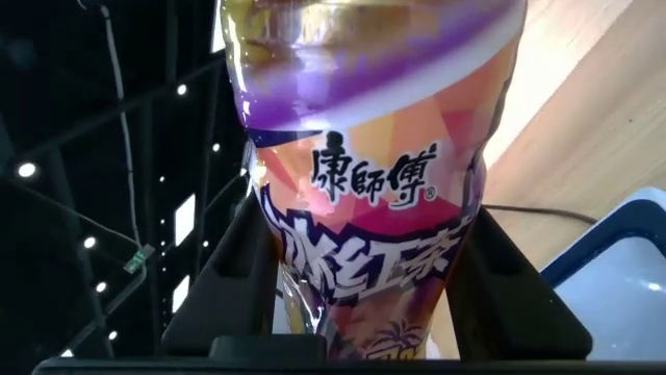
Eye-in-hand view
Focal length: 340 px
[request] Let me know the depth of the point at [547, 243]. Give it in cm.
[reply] The camera is 31.2 cm from the point at [547, 243].
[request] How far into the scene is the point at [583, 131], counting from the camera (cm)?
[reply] Estimated at 33.7 cm.
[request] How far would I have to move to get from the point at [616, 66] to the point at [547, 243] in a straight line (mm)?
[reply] Estimated: 191 mm.
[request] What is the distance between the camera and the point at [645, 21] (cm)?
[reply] I'd say 32.2 cm.
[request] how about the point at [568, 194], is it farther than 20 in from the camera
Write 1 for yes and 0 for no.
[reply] 0
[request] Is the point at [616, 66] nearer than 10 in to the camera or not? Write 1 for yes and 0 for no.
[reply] 0
